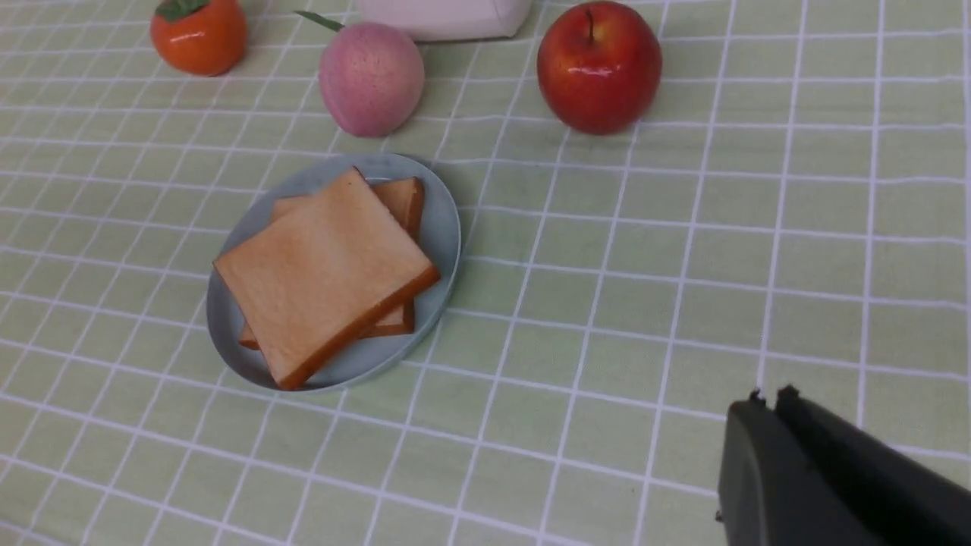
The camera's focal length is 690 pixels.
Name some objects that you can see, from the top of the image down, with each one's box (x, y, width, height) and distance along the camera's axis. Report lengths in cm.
red apple: [537, 0, 125, 135]; 41.9 cm
orange persimmon: [150, 0, 98, 76]; 59.1 cm
pink peach: [319, 22, 107, 115]; 48.5 cm
gray plate: [206, 154, 255, 237]; 46.8 cm
bread slice: [214, 168, 226, 223]; 44.6 cm
bread slice: [239, 177, 185, 173]; 47.8 cm

